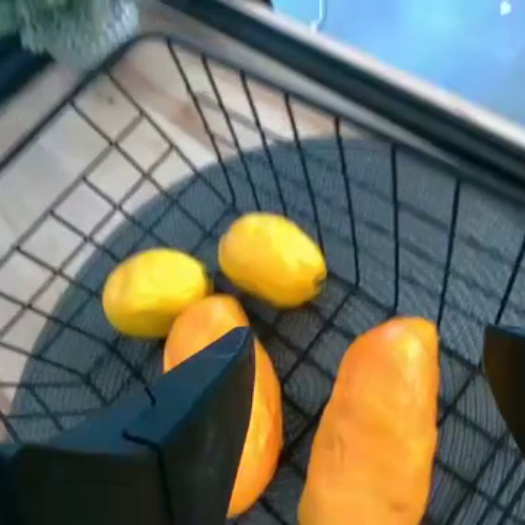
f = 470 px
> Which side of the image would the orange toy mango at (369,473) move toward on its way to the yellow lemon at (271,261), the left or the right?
left
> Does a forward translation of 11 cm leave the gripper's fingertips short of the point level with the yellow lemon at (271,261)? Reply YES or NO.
YES
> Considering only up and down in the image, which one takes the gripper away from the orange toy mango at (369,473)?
up
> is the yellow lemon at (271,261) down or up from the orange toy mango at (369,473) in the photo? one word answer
up
